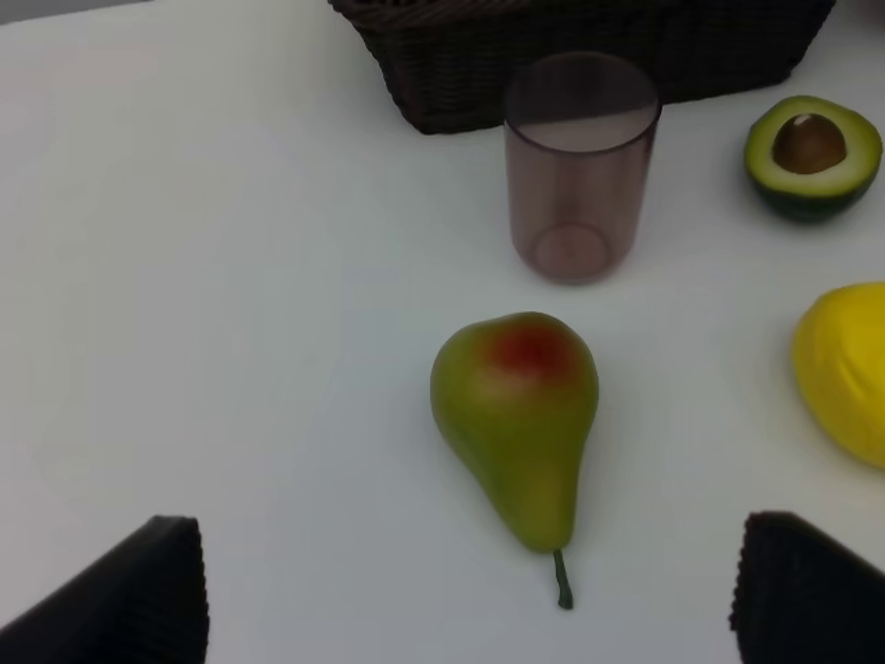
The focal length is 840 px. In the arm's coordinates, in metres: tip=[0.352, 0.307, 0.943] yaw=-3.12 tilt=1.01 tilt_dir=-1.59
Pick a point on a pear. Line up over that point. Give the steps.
Pear: at (519, 422)
Spot straight below the gripper: below the image
Error right in the image ~ 0.036 m
Error up in the image ~ 0.115 m
Image right, in the arm's axes = (cos(yaw), sin(yaw)) = (cos(-3.12), sin(-3.12)) = (-1.000, -0.022)
Image up, in the arm's axes = (-sin(yaw), cos(yaw)) = (0.022, -1.000)
Move = error right * image right + error up * image up = 0.036 * (-1.000, -0.022) + 0.115 * (0.022, -1.000) = (-0.033, -0.116) m
Target = tip + move = (0.352, 0.307) + (-0.033, -0.116) = (0.319, 0.191) m
Length of the move = sqrt((-0.033)**2 + (-0.116)**2) = 0.121 m
Lined up before the move (within 0.02 m)? 0.121 >= 0.02, so no
